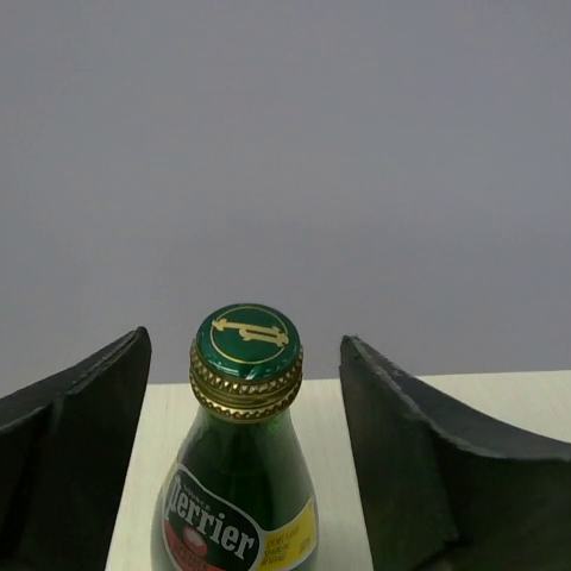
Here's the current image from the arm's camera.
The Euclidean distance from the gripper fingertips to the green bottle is 4.8cm.
